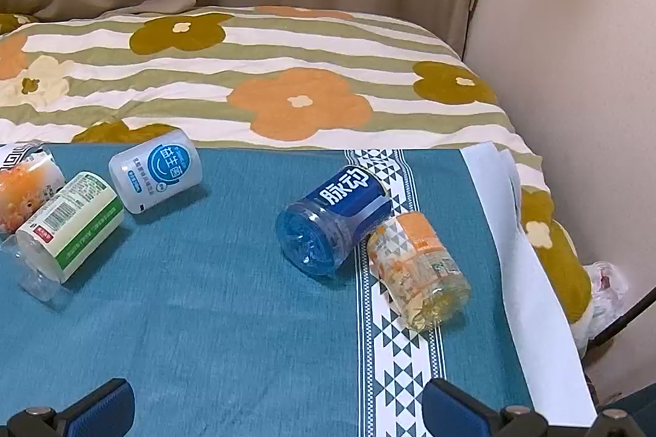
Q: Which way should the blue logo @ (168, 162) slide to reach the nearer side edge of the photo, left or right?
A: left
Q: Of two statements, 'the blue logo is left of the centre' and 'the blue logo is right of the centre', which is true, the second or the first?
A: the first
